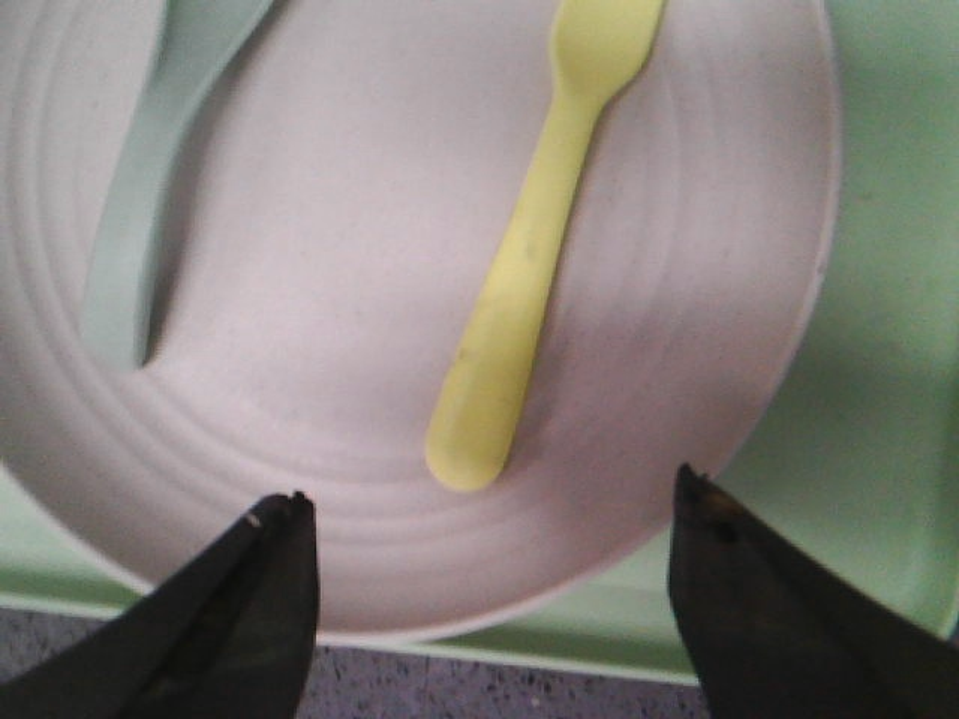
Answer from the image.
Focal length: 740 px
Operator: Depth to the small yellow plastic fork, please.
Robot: 0.191 m.
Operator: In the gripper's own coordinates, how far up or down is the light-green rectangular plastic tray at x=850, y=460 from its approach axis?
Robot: 0.029 m down.
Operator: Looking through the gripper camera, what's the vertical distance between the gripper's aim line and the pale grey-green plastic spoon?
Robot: 0.079 m up.
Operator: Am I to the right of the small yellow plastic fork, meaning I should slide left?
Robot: No.
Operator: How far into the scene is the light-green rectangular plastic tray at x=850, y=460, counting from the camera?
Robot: 0.200 m.
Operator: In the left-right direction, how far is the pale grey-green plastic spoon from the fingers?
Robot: 0.075 m to the left.
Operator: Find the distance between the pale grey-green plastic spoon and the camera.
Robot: 0.196 m.
